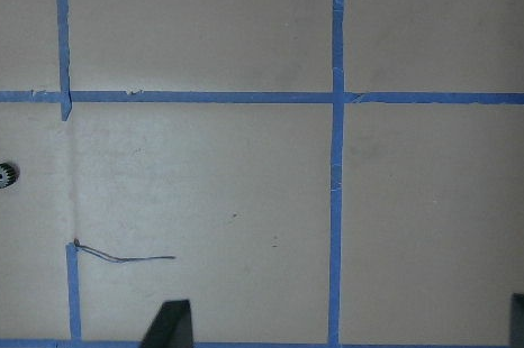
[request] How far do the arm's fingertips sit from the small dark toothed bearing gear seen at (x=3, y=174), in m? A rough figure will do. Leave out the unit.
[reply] 0.43
